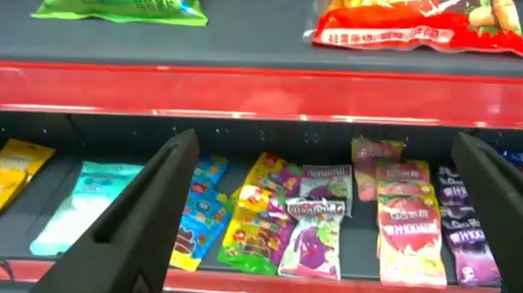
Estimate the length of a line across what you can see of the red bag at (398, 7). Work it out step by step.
Physical size ~ 15.7 cm
Endpoints: (321, 4), (516, 14)
Apparent size = sqrt((516 - 321)**2 + (14 - 4)**2) = 195 px
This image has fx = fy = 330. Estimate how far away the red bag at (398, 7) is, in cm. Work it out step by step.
Depth = focal length * physical size / apparent size = 330 * 15.7 / 195 = 26.6 cm
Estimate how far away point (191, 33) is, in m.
0.302
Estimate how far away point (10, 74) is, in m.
0.279
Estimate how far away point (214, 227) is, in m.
0.614
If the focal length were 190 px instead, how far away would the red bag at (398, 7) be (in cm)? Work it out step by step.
Depth = focal length * physical size / apparent size = 190 * 15.7 / 195 = 15.3 cm
